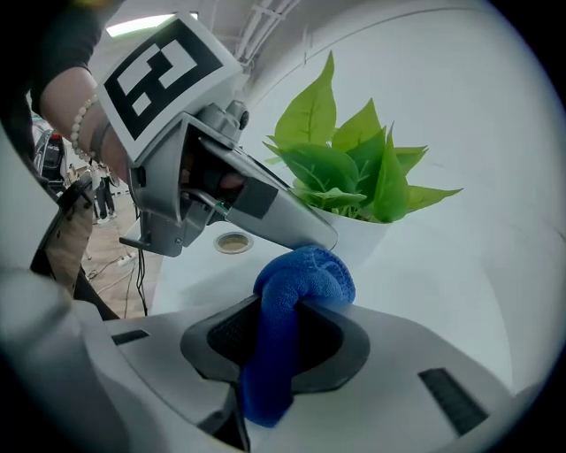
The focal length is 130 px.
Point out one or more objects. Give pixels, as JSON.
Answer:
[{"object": "bunched blue cloth", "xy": [296, 287]}]

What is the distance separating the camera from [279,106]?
1.429 meters

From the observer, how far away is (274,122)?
1.582m
